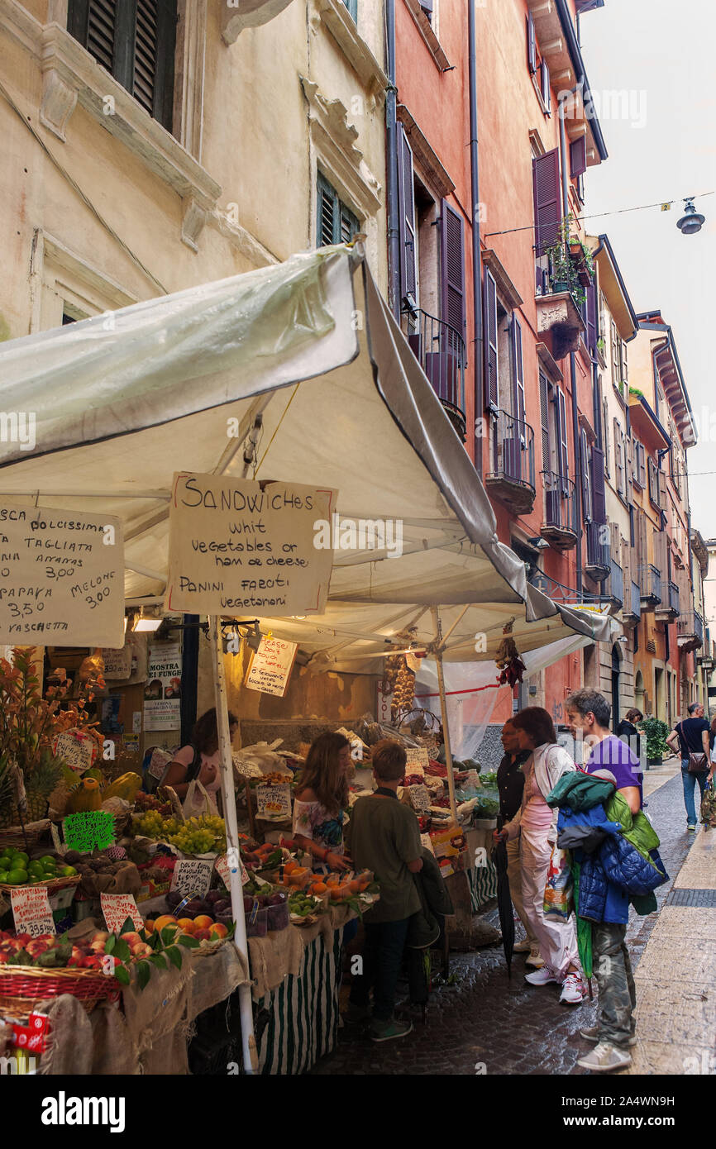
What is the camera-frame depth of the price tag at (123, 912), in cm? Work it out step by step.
Edges: (102, 914), (140, 914)
Actual size across the line of sight ≈ 15.2 cm
Size in the image = 140 - 102 = 38 px
Focal length ≈ 850 px
Depth = focal length × actual size / size in the image = 850 × 15.2 / 38 = 340.0 cm
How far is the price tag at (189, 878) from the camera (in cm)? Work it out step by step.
Edges: (171, 877), (212, 877)
Actual size across the line of sight ≈ 18.9 cm
Size in the image = 212 - 171 = 41 px
Depth = focal length × actual size / size in the image = 850 × 18.9 / 41 = 391.8 cm
